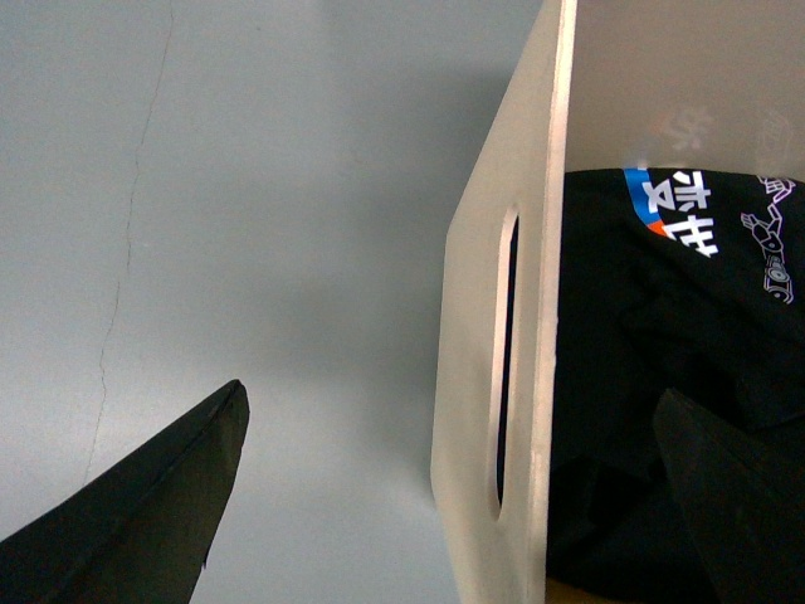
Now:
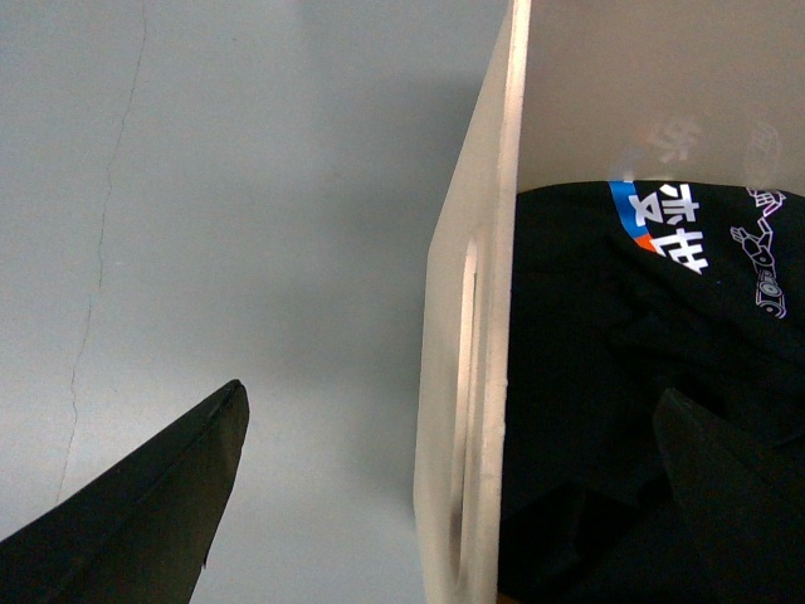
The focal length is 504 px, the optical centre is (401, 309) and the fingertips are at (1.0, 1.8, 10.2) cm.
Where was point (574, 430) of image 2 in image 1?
[588, 409]
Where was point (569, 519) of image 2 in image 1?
[582, 492]
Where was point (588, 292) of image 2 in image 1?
[603, 276]
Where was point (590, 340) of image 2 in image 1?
[605, 322]
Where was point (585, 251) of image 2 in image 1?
[600, 235]
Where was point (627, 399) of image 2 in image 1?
[639, 380]
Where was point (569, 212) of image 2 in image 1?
[585, 198]
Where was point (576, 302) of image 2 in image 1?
[592, 285]
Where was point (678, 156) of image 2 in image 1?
[691, 145]
